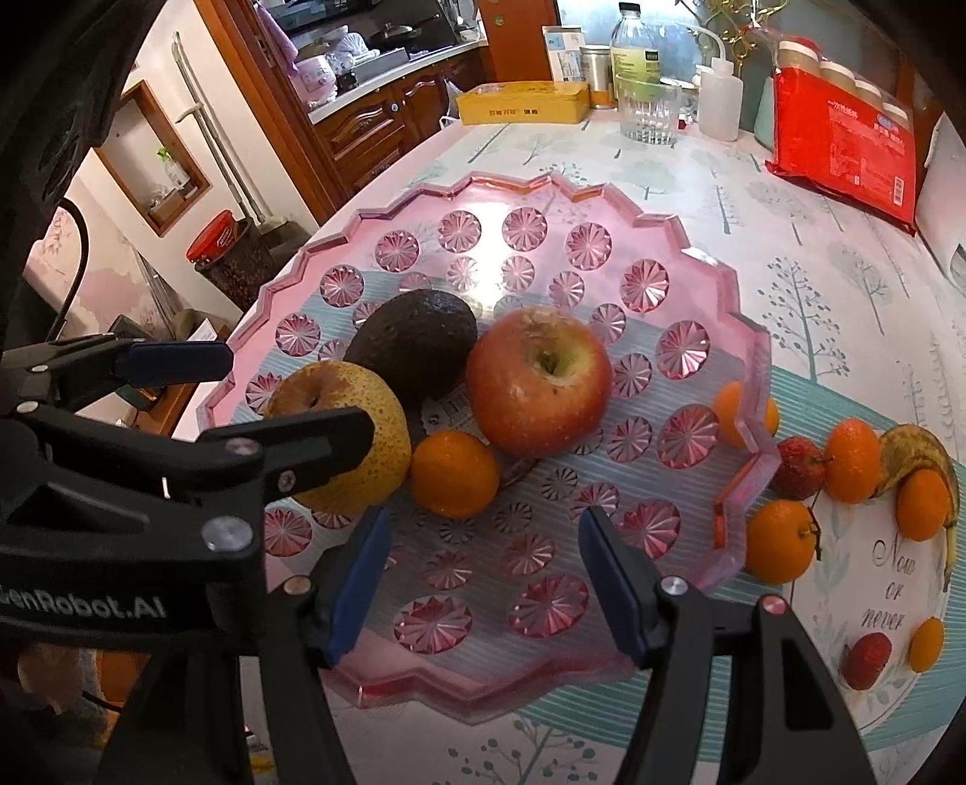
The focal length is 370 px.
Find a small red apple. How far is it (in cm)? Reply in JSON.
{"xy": [538, 372], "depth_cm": 14.0}
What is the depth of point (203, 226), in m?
0.938
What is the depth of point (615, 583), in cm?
7.5
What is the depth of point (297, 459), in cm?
7.4
